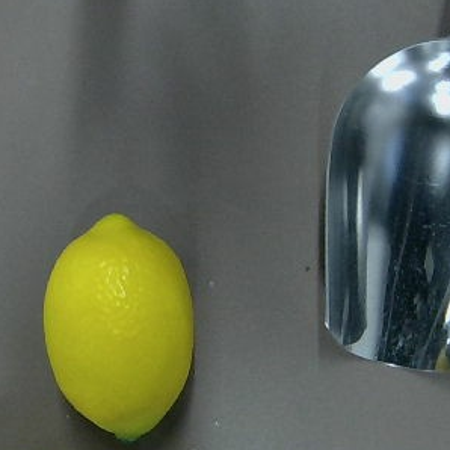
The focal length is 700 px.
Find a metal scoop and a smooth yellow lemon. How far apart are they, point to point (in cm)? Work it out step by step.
Metal scoop: at (449, 168), depth ~ 30.4 cm
Smooth yellow lemon: at (117, 293), depth ~ 28.0 cm
Offset across the image ~ 15.2 cm
Depth offset = 30.4 - 28.0 = 2.4 cm
Straight-line distance = sqrt(offset across the image**2 + depth offset**2) = sqrt(15.2**2 + 2.4**2) = 15.4 cm
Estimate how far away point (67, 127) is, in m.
0.356
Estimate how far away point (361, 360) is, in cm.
32.4
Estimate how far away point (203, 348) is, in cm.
33.3
